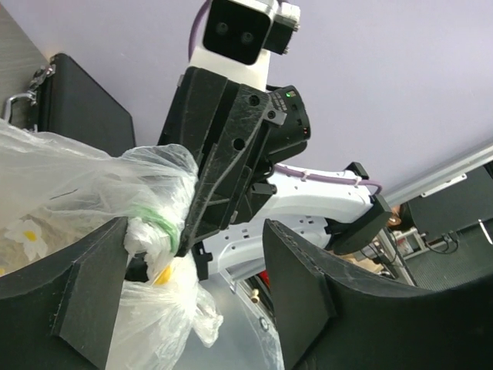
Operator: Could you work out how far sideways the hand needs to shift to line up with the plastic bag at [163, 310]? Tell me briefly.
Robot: Looks like 0.6 inches left.
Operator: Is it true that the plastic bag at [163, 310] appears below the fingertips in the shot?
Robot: Yes.
